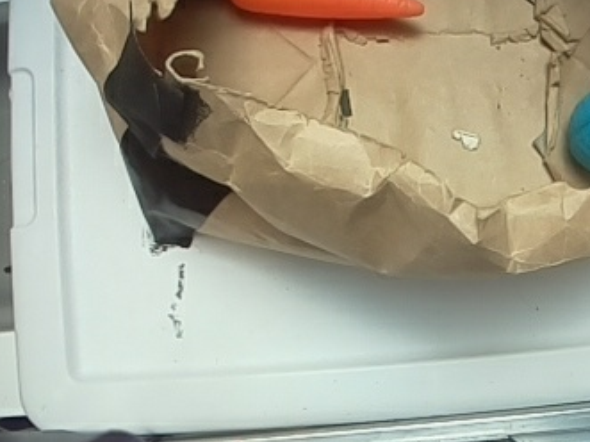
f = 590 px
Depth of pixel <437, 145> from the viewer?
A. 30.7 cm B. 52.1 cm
A

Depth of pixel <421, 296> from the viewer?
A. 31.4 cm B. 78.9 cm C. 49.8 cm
A

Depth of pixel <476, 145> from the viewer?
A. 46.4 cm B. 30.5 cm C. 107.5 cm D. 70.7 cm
B

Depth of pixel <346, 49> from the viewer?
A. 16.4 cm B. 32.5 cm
B

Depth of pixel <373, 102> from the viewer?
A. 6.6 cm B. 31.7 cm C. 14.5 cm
B

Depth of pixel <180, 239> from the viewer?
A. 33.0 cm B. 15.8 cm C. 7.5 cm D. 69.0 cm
A

